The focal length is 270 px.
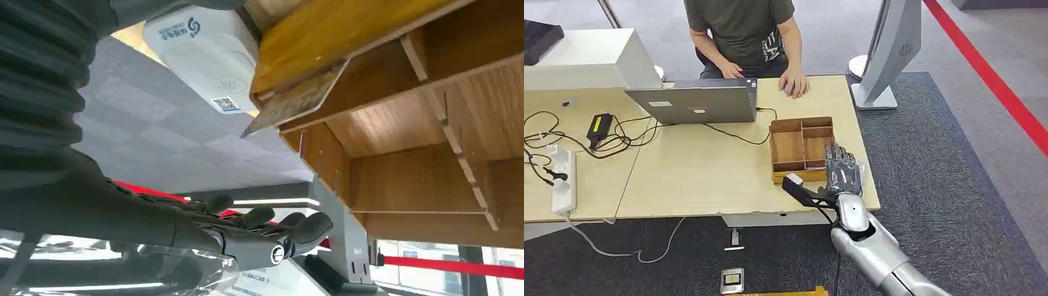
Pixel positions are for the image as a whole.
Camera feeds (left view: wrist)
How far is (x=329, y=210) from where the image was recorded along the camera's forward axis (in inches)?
52.01

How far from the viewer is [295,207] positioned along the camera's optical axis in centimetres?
337.8

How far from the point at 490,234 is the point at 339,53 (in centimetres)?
16.9

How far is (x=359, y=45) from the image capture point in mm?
129

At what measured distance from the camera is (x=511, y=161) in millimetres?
192

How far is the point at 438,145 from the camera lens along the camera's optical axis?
209mm

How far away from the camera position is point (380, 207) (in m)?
0.221

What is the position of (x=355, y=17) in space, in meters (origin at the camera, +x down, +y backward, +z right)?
(-0.069, -0.137, 0.048)

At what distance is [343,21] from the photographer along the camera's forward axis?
14.3 cm

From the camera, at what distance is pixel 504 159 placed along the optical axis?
195 mm

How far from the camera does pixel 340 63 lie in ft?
0.449

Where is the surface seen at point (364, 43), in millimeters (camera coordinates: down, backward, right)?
(-51, -127, 49)

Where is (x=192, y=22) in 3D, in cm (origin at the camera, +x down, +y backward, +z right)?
(-9.0, -18.7, -5.0)
